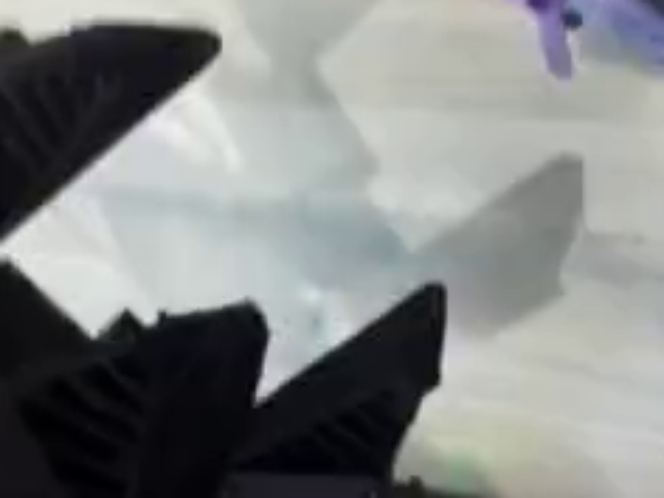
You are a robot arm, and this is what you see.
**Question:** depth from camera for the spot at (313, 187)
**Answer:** 47 centimeters

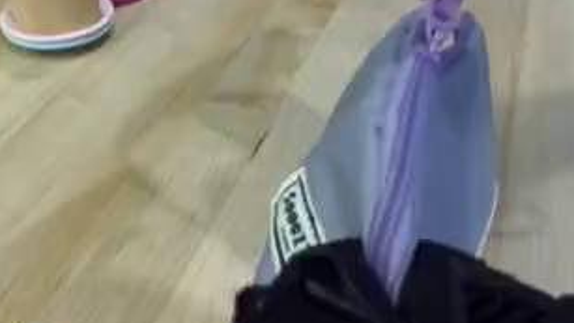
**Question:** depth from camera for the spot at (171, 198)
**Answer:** 35 centimeters

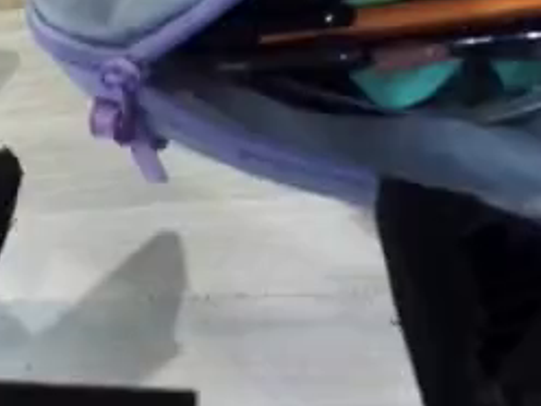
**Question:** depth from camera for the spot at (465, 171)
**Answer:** 24 centimeters

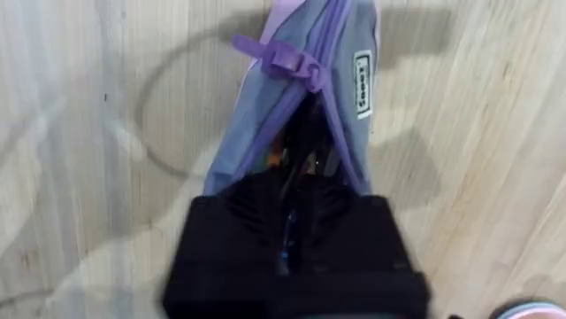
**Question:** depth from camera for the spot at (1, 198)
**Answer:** 30 centimeters

